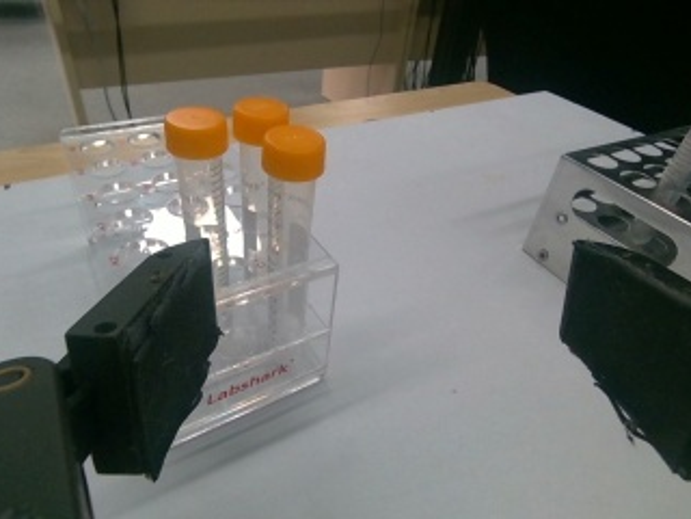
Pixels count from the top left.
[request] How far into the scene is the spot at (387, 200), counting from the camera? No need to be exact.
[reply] 36 centimeters
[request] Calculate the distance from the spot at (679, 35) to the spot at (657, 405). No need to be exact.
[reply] 116 centimeters
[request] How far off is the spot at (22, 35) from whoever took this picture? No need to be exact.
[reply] 272 centimeters
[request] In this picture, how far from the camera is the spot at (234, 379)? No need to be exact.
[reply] 19 centimeters
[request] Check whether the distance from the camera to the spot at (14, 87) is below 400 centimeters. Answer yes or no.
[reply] yes
